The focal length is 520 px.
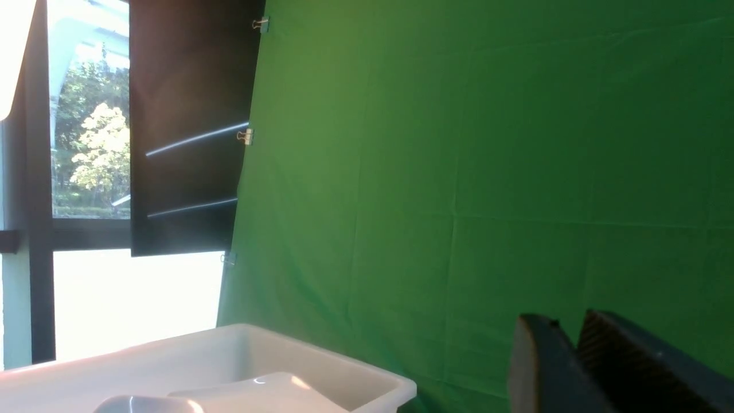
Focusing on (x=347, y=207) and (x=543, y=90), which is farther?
(x=347, y=207)

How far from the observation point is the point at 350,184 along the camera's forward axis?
2.948 ft

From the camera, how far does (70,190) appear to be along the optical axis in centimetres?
114.5

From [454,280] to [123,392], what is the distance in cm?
52.2

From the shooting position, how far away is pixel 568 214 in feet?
2.289

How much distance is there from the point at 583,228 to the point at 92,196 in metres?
1.041

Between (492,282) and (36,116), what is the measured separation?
962 millimetres

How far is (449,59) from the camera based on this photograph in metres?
0.799

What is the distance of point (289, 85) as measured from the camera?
38.91 inches

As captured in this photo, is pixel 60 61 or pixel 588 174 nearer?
pixel 588 174

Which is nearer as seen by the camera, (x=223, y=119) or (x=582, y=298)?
(x=582, y=298)

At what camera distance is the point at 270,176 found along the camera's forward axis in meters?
1.009

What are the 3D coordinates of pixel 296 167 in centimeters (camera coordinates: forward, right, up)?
(97.1, -15.2, 9.0)

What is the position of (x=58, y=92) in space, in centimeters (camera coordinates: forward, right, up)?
(111.2, -67.9, 26.3)

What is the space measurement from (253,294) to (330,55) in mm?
478

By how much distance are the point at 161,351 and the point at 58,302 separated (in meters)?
0.439

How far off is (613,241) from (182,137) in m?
0.894

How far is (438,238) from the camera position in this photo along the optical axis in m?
0.803

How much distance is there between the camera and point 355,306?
0.887 meters

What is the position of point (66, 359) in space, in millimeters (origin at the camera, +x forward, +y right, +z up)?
(715, -426, -196)

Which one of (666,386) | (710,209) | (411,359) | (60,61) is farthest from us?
(60,61)

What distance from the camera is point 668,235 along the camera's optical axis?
63.3 cm

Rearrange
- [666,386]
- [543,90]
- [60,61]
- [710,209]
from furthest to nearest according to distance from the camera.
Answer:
[60,61] > [543,90] > [710,209] > [666,386]
